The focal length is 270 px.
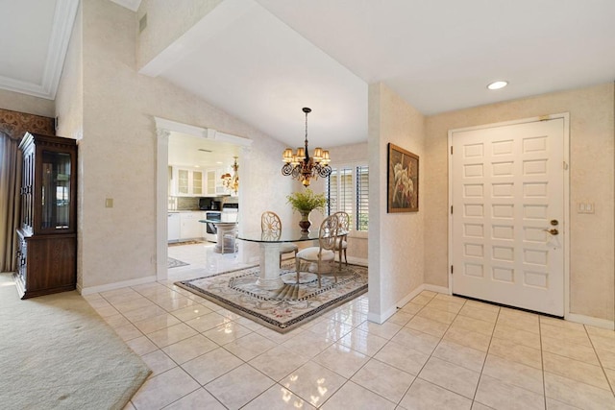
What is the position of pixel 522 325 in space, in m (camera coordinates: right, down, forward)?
(2.18, 1.22, 2.75)

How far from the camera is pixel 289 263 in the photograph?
215 inches

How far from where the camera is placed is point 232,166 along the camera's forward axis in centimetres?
779

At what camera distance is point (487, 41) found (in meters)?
2.11

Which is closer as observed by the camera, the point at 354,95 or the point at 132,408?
the point at 132,408

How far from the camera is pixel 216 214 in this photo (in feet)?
27.9

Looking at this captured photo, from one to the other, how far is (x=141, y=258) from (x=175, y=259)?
181 cm

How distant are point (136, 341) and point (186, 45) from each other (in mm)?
3203

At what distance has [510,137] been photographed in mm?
3168

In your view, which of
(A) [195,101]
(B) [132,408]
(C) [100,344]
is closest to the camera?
(B) [132,408]

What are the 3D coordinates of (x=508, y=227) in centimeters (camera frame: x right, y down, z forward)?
(237, 26, 320)

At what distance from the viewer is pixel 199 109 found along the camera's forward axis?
4.66 metres

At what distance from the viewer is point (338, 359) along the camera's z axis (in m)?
2.12

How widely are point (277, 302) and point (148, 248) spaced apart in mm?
2263

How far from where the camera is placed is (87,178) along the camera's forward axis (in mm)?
3525

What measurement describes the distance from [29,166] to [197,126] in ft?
7.67

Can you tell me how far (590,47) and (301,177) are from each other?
324cm

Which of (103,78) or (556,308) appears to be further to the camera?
(103,78)

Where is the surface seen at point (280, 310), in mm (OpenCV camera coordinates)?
(-303, 1171, 3006)

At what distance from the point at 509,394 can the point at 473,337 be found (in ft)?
2.55

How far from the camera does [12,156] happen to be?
4.65m

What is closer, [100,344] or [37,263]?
[100,344]

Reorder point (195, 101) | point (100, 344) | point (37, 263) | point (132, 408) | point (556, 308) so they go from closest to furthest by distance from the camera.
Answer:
1. point (132, 408)
2. point (100, 344)
3. point (556, 308)
4. point (37, 263)
5. point (195, 101)
